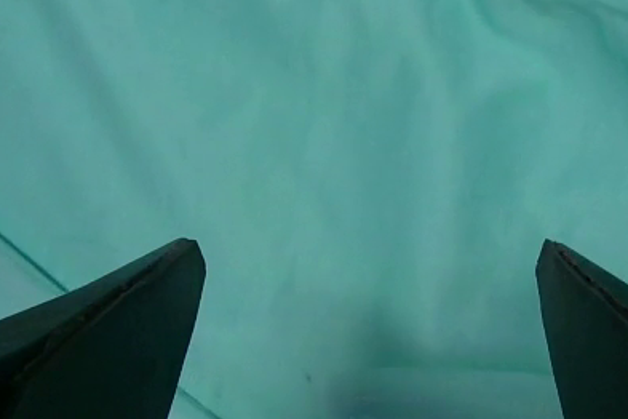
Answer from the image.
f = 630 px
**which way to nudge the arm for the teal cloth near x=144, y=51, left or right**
Left.

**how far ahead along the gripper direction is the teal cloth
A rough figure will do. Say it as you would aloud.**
Thirteen centimetres.

